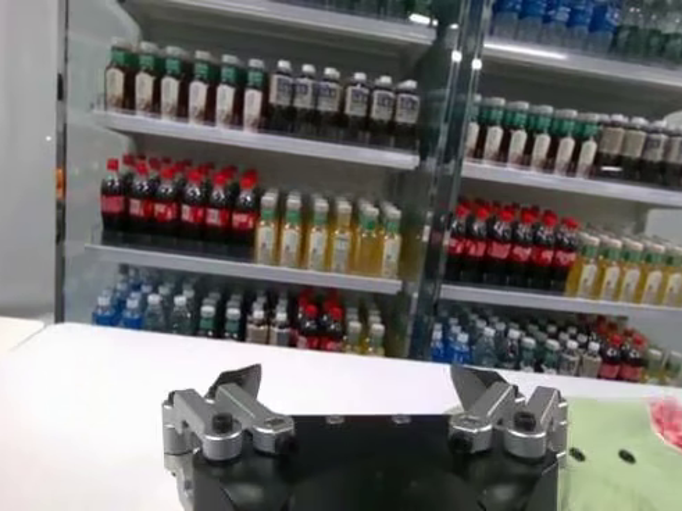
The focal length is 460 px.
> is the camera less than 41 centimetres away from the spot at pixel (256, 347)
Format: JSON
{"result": false}
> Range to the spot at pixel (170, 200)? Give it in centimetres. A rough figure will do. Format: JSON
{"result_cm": 126}
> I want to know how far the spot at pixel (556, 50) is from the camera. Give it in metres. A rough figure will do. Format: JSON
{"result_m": 1.35}
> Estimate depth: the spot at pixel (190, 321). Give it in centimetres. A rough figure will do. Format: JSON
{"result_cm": 132}
